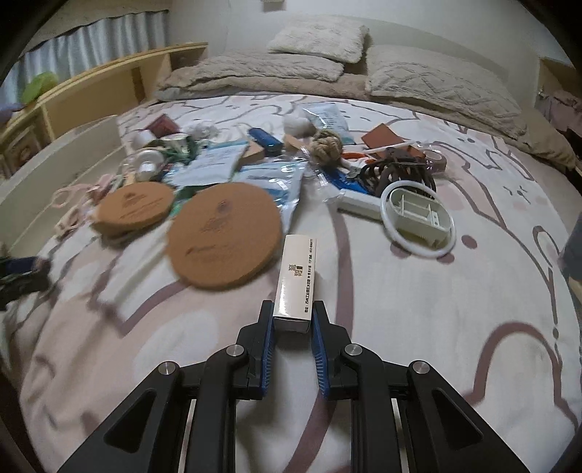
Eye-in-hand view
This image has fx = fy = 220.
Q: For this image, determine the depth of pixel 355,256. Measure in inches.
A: Approximately 6.5 inches
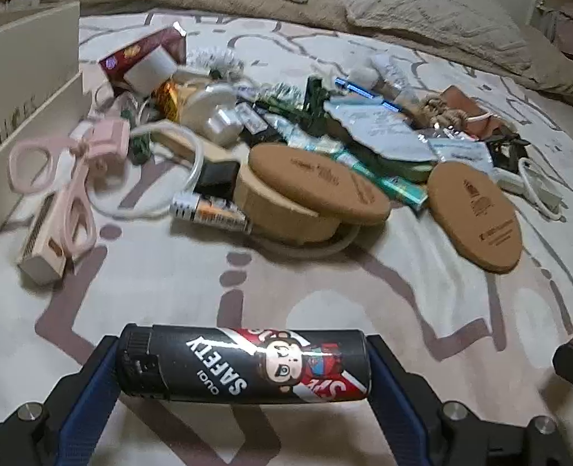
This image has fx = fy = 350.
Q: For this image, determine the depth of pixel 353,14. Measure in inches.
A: Approximately 29.2 inches
